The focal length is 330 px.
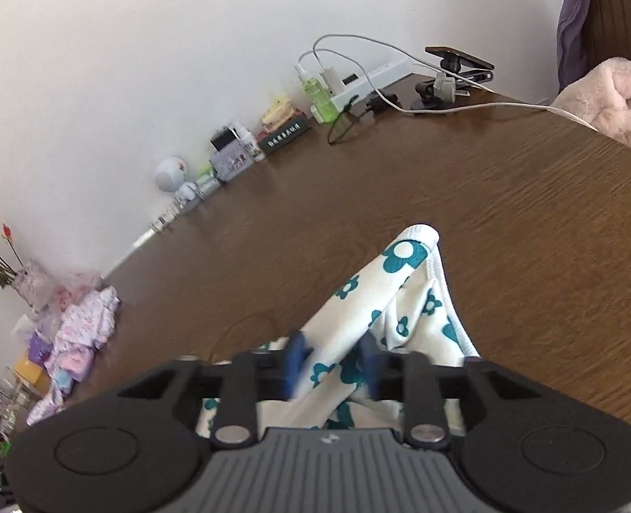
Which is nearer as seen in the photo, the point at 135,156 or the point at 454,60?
the point at 454,60

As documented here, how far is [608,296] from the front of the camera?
114 mm

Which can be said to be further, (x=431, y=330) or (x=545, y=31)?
(x=545, y=31)

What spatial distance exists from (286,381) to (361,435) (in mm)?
38

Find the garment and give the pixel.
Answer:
(403, 267)

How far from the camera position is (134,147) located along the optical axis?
703 millimetres

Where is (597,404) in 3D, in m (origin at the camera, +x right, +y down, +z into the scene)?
(0.114, 0.061, 0.089)

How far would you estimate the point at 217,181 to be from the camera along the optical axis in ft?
2.314

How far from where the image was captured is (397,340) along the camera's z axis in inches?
5.51

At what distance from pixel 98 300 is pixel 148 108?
0.441 meters

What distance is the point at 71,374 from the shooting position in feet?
1.434

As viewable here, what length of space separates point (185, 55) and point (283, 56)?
0.716 feet

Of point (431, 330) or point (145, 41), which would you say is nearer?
point (431, 330)

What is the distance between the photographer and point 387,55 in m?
0.629

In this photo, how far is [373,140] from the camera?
400 millimetres

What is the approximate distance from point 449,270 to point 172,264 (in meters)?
0.456

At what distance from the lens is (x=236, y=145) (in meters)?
0.656

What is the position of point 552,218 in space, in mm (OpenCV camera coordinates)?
(143, -23, 165)
